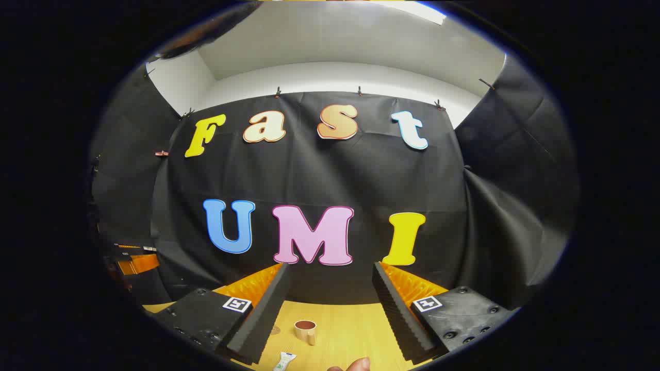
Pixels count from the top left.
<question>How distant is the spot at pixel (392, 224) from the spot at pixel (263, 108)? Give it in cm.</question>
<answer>~96.2 cm</answer>
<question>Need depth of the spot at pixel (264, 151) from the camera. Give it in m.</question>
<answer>~0.744 m</answer>
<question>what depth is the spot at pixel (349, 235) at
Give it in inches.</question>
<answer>~27.5 in</answer>
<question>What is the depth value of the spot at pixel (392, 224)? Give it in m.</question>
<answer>~0.692 m</answer>
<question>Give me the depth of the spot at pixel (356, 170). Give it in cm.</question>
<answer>~73.0 cm</answer>
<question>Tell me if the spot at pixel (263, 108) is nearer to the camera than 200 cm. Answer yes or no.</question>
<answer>yes</answer>
